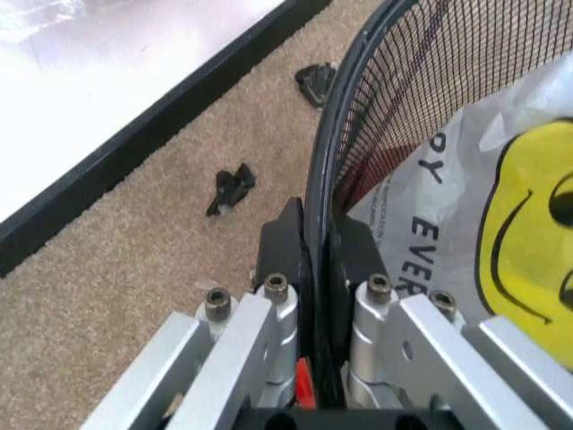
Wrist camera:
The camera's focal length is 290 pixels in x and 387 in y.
How far does the camera sit from the spot at <123, 123>?
30.5 cm
How far does the camera sit from the spot at <103, 357>?
30.0 cm
How far does the camera sit from the spot at <151, 126>?
33.1 cm
How far does the camera sit from the spot at <94, 257>?
32.2 cm
How far does the camera sit from the spot at <86, 73>?
24.3 cm
How far does the camera sit from the spot at <443, 337>?
6.7 cm
Please report the distance between the lens and the spot at <57, 271>.
31.3 cm
